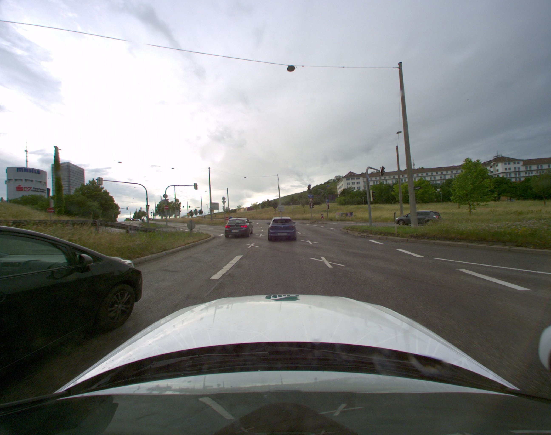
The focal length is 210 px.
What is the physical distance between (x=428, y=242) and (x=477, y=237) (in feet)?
5.95

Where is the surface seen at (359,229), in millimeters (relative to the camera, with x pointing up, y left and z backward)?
(-919, -5732, -14650)

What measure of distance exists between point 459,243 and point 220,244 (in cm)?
1147

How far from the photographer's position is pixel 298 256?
7.74 meters

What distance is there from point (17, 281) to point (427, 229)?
45.7ft

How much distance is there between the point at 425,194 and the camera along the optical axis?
72.6 meters

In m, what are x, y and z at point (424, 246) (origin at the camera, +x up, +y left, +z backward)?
(-1.33, -6.53, -9.27)

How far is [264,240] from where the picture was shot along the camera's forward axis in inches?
514

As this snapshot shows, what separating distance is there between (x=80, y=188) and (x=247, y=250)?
64.5 m

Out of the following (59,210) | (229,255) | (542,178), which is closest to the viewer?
(229,255)

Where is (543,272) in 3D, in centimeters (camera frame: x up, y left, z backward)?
(-141, -671, -525)

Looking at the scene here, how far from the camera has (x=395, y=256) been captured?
7561 mm

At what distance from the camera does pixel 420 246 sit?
30.3 feet

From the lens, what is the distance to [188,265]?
262 inches

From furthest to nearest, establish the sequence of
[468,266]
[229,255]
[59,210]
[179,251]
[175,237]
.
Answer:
[59,210] → [175,237] → [179,251] → [229,255] → [468,266]

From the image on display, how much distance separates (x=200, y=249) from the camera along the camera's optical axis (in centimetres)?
999

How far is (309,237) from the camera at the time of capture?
13952 mm

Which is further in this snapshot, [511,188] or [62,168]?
[511,188]

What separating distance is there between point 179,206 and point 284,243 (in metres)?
76.6

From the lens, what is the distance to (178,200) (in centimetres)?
7680

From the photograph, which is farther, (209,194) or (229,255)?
(209,194)

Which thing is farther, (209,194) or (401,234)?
(209,194)

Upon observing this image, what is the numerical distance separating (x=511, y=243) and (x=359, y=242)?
5.75 m
